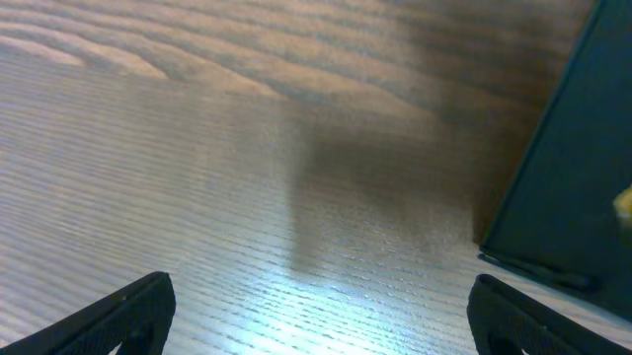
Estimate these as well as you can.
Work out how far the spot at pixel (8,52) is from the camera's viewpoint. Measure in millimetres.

213 mm

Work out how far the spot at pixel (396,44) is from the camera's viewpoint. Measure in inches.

6.9 in

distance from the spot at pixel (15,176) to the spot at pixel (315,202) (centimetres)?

19.5 cm

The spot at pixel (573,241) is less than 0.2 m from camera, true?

yes

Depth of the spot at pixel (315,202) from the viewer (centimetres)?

17.3 cm

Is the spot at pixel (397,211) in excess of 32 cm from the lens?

no

